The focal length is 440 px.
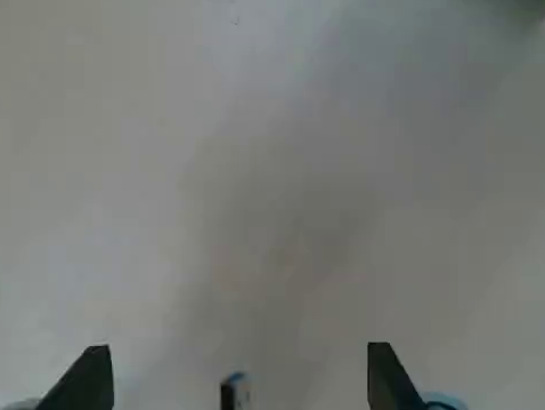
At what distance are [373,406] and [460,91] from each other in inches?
11.40

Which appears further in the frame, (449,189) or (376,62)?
(449,189)

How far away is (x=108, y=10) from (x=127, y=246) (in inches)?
7.50

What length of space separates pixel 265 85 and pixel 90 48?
0.141 metres

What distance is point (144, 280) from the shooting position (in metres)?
0.384

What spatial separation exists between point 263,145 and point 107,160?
129 mm

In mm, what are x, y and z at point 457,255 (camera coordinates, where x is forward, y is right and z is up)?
(380, 159, -43)

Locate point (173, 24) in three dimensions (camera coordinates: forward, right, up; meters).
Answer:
(0.338, -0.077, 0.140)

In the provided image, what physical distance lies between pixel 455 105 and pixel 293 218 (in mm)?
159

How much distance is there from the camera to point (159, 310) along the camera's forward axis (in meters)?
0.390

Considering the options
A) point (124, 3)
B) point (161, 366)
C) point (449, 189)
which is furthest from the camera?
point (161, 366)

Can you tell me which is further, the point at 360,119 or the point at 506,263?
the point at 506,263

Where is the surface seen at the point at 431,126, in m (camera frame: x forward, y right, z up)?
(0.356, 0.129, 0.064)

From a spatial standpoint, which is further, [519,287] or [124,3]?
[519,287]

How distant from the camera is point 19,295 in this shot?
0.388 meters

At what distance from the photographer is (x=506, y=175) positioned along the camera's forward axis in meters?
0.365

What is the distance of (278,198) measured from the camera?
14.52 inches

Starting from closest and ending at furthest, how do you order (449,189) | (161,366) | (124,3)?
(124,3) < (449,189) < (161,366)

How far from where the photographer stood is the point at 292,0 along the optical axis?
335 mm

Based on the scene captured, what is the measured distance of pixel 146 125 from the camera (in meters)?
0.355

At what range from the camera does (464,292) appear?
0.388 meters

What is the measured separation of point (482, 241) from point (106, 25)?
35.5 cm

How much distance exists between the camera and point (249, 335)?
39.5cm
